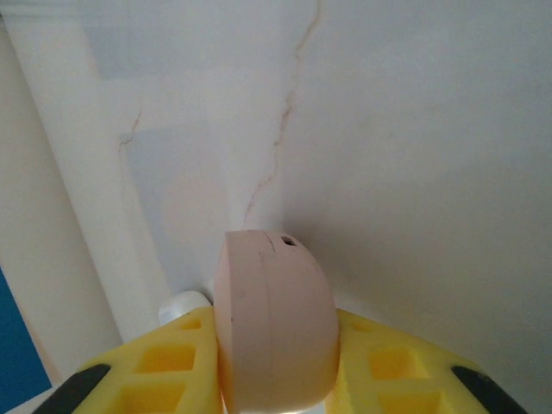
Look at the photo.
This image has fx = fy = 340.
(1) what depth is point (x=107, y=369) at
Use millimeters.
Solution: 62 millimeters
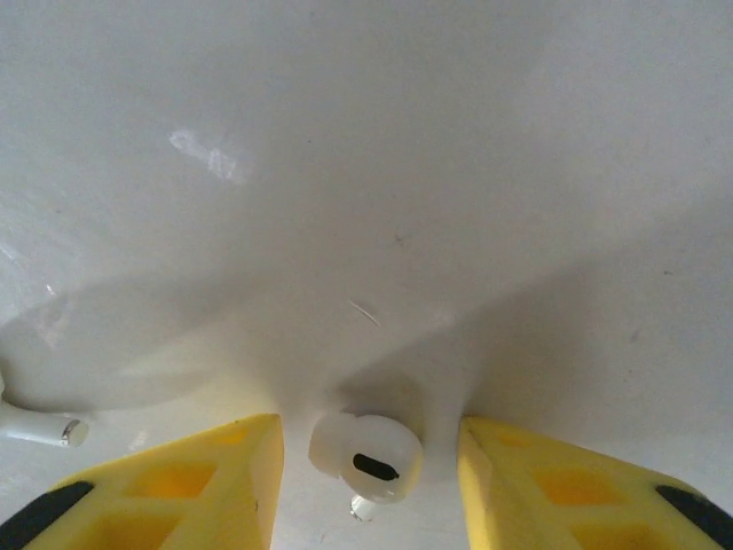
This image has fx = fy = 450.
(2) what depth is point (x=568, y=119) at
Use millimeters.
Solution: 57 millimeters
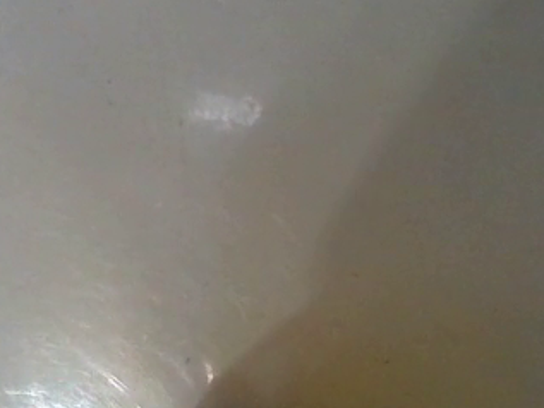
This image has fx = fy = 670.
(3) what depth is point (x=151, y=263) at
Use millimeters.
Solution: 82 millimeters
